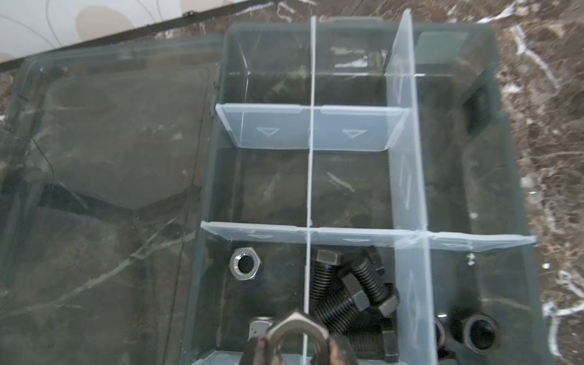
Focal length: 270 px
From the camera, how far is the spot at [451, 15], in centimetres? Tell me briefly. From where the picture was taken, the spot at [451, 15] is about 26.9 cm away.
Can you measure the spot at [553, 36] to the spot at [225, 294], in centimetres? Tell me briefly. As the crow flies, the spot at [553, 36] to the spot at [225, 294] is 35.8 cm.
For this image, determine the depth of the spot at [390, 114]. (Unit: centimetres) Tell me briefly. In camera coordinates, the spot at [390, 114] has a depth of 17.5 cm.
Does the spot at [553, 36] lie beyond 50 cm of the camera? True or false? False.
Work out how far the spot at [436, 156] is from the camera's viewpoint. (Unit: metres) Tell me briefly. The estimated depth of the spot at [436, 156] from the camera is 0.223 m.
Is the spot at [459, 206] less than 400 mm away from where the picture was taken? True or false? True.
